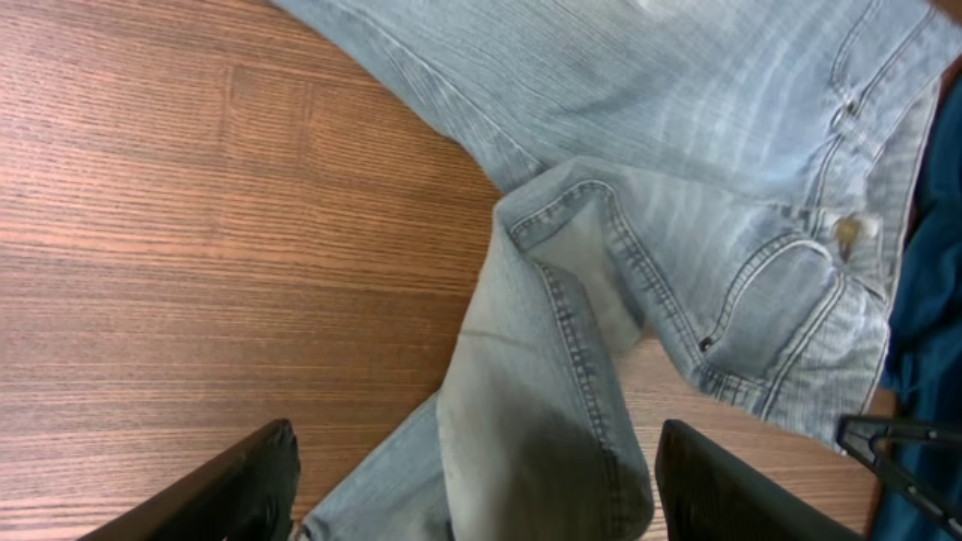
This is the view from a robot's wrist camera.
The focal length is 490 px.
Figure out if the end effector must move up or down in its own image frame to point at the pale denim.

Go up to aim at the pale denim.

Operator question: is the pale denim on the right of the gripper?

yes

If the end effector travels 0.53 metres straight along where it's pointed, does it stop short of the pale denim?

no

